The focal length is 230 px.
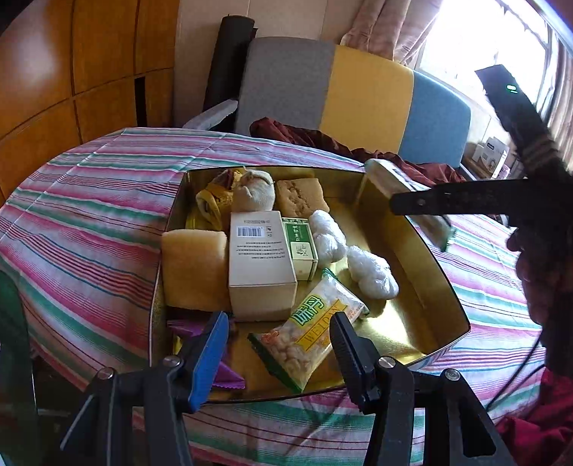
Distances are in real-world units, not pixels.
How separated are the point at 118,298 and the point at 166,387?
18.7 cm

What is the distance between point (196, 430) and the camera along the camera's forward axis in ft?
0.40

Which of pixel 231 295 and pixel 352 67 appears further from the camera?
pixel 352 67

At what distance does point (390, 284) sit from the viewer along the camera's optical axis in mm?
214

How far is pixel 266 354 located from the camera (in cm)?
16.0

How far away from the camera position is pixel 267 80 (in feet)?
2.85

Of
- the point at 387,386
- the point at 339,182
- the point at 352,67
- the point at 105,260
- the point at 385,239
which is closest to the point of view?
the point at 387,386

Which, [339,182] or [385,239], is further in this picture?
[339,182]

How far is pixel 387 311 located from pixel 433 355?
8.4 cm

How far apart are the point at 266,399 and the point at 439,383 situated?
9.5 cm

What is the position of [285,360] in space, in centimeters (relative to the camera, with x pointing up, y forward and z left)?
(-9.2, 15.2, 0.0)

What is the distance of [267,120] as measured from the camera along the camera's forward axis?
1.876ft

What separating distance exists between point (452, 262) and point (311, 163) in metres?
0.32

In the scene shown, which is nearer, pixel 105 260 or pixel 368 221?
pixel 105 260

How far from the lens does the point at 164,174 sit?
1.199 ft

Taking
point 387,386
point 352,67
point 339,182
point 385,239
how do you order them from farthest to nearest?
point 352,67 → point 339,182 → point 385,239 → point 387,386

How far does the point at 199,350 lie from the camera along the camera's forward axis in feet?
0.26

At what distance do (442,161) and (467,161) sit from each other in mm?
361

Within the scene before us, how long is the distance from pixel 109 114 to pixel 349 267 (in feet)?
3.47

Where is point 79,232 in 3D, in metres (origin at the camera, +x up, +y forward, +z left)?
(0.009, 0.239, 0.298)

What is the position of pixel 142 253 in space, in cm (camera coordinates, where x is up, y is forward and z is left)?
(-2.1, 23.7, 16.8)

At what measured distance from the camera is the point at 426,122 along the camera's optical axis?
85.8cm

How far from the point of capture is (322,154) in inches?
20.05
